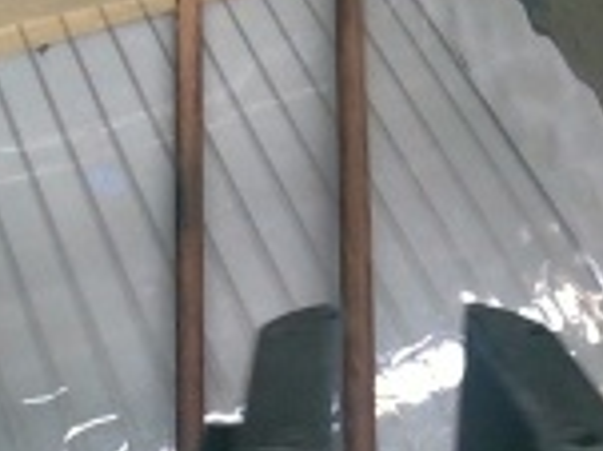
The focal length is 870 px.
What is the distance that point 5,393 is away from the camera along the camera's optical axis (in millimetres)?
172

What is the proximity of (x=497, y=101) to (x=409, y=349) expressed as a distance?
0.235 ft

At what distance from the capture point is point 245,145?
0.684ft

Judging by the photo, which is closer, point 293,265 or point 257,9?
point 293,265

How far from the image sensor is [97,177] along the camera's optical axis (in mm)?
201

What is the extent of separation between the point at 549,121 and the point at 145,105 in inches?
3.87

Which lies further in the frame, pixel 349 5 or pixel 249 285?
pixel 349 5

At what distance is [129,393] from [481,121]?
4.26 inches

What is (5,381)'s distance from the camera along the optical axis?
0.17 m

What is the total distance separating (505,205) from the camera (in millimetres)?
205

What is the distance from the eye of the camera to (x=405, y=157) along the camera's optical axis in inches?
8.27

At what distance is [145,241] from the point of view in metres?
0.19

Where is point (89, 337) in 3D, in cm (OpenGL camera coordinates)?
(-4.4, -2.3, -17.9)

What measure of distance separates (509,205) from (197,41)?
3.42 inches

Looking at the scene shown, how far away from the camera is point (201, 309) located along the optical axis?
184 millimetres

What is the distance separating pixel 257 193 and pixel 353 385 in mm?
51

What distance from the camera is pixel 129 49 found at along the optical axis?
221mm

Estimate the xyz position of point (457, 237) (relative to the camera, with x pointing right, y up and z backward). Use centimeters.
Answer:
(3.6, -0.3, -19.9)

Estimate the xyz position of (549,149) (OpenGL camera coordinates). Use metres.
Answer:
(0.060, 0.018, -0.211)

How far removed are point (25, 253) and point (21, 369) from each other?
0.03 meters
